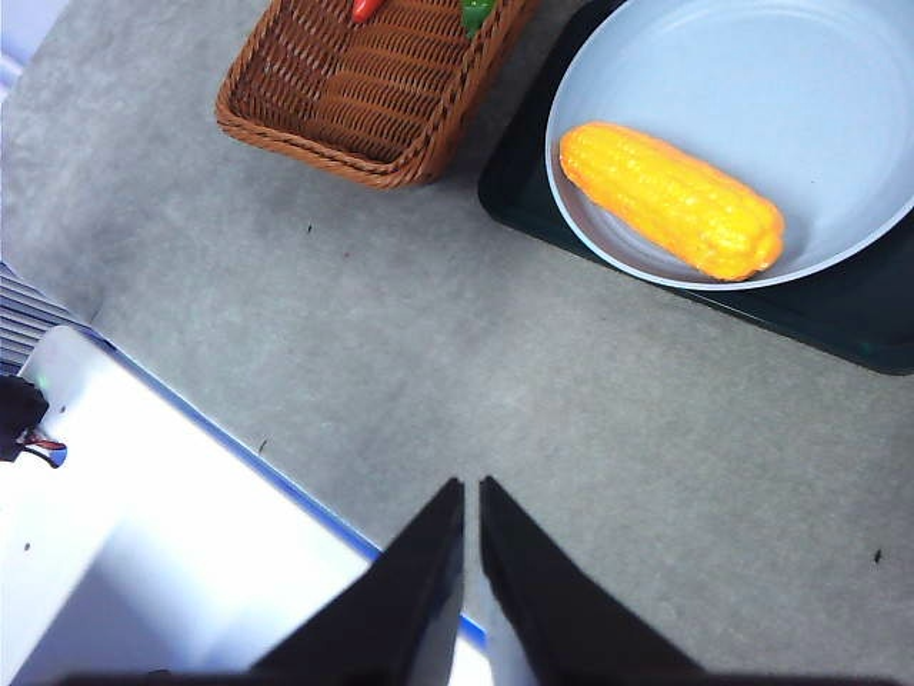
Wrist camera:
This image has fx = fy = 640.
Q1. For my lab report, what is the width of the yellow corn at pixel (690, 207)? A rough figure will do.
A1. About 44 millimeters.

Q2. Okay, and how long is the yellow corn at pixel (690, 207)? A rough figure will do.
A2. About 129 millimeters.

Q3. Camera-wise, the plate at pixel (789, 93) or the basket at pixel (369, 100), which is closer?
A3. The plate.

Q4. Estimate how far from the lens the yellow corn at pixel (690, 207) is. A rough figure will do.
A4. About 307 millimeters.

